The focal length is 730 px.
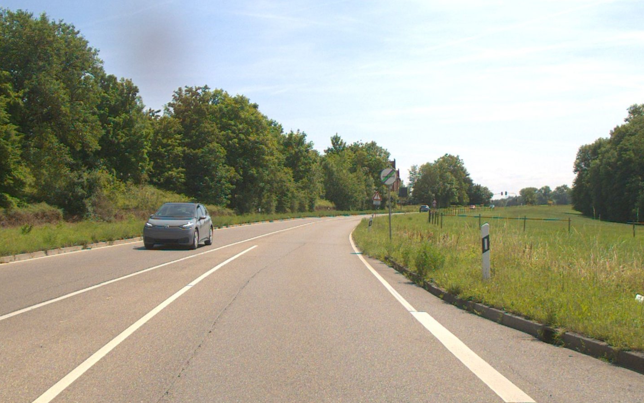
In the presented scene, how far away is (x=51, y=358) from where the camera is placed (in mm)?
7194

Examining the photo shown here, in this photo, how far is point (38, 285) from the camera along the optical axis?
1330 cm

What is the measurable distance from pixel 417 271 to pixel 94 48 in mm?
29832

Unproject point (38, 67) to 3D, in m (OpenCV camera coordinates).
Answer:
(-14.30, -6.40, 36.04)

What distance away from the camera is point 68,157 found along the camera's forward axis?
4839 centimetres

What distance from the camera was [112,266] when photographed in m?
17.9

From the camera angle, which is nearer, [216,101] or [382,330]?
[382,330]

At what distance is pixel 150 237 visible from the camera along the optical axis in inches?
1212

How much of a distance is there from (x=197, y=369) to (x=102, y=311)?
393 cm

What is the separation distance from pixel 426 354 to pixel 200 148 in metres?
66.7

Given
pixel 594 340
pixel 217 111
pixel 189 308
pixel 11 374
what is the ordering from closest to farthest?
1. pixel 11 374
2. pixel 594 340
3. pixel 189 308
4. pixel 217 111

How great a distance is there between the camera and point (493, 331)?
930cm

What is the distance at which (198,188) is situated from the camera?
232 feet

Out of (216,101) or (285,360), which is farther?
(216,101)

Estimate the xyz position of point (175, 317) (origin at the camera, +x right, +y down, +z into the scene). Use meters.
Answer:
(-2.01, 1.52, 9.90)

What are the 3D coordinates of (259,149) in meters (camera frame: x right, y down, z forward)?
(-6.42, -5.11, 74.85)

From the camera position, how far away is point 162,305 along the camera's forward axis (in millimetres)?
10917

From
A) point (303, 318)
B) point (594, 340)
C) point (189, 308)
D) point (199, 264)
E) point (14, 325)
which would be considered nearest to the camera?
point (594, 340)

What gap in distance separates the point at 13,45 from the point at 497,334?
107ft

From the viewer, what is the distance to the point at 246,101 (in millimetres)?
75474

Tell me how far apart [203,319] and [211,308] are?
989mm

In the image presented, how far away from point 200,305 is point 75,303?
6.23 feet
